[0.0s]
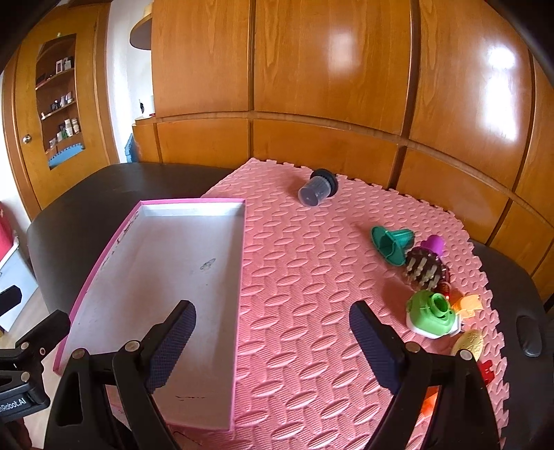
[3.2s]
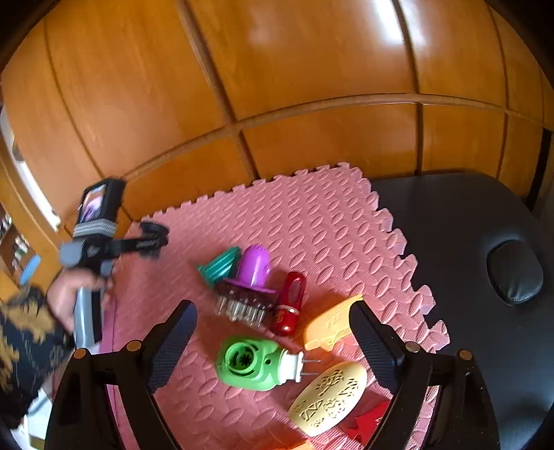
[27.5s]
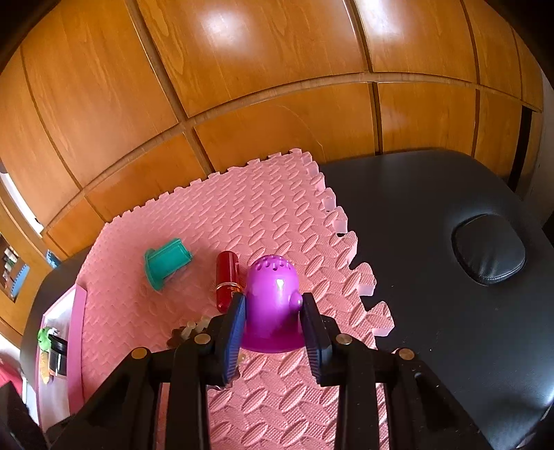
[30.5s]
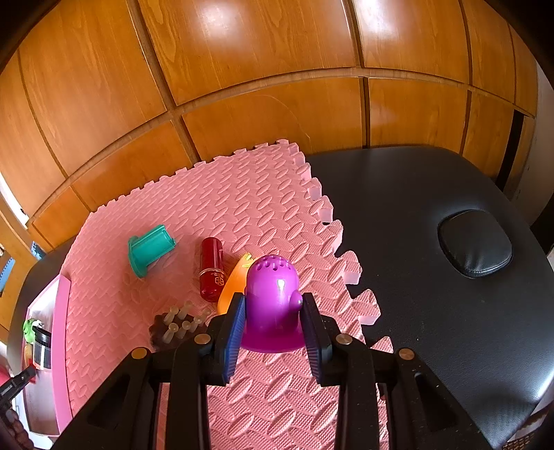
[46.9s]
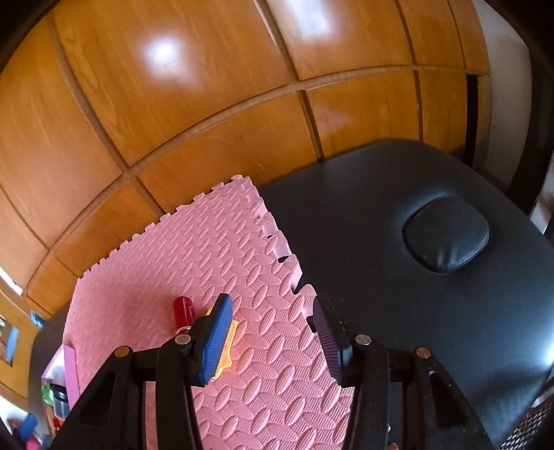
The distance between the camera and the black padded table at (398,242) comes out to 24.2 centimetres.
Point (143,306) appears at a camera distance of 27.4 centimetres.
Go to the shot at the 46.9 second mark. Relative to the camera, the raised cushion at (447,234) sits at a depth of 21.6 centimetres.
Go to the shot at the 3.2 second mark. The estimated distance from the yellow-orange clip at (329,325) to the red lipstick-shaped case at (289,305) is 4.6 centimetres.
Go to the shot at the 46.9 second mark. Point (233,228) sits 32.0 centimetres from the camera.
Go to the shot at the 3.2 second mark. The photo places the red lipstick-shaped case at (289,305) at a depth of 20.3 centimetres.
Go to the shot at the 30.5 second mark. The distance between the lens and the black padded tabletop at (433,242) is 21.9 centimetres.
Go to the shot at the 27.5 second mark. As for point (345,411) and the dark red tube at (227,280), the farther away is the dark red tube at (227,280).
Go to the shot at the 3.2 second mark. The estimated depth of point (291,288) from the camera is 21.7 centimetres.
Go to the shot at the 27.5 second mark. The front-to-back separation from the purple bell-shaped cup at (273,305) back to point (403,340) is 4.9 centimetres.
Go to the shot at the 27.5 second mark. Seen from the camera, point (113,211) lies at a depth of 48.0 centimetres.
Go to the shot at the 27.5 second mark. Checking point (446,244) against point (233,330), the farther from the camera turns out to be point (446,244).
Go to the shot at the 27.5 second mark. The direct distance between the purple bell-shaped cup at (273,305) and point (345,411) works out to 6.9 centimetres.
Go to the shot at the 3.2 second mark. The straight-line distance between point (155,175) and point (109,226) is 28.3 centimetres.
